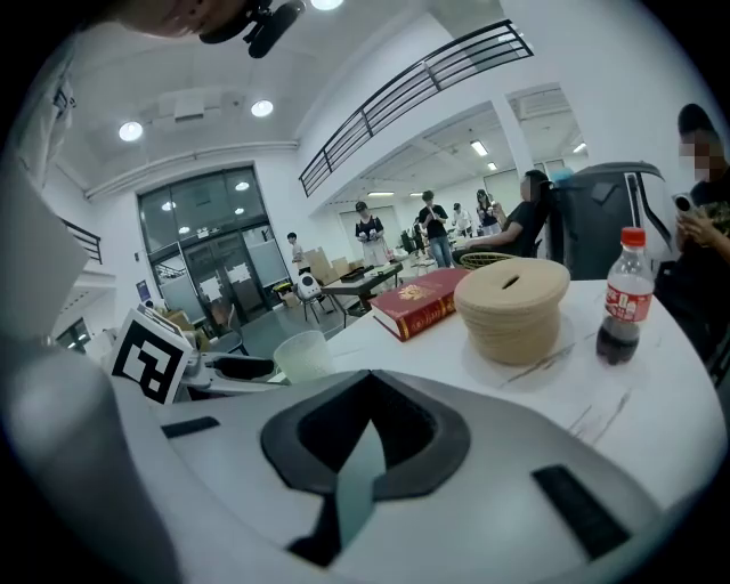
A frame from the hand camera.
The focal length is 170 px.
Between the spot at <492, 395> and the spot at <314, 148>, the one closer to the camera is the spot at <492, 395>.
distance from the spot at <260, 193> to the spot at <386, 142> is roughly 3.97 m
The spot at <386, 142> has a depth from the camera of 2.44 m.
